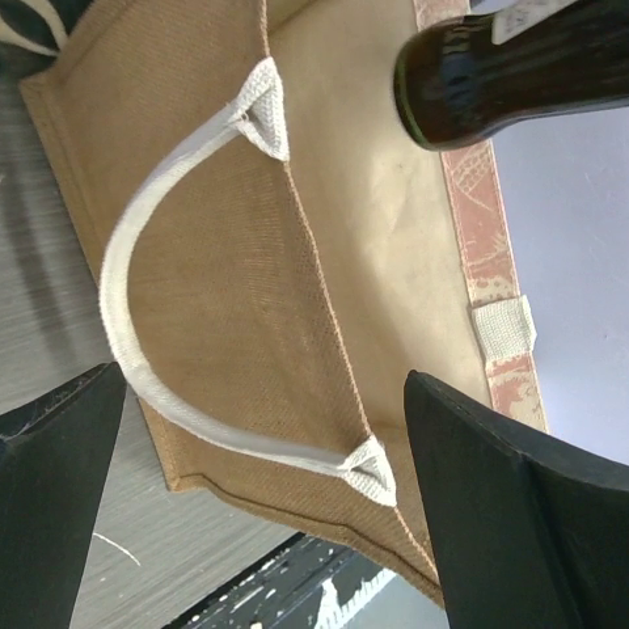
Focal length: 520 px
left or right from the jaws to the bag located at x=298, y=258: right
finger-to-bottle located at x=475, y=75 gap (m): 0.184
the cream strap handle offset from gripper (L/R) (m): left: 0.004
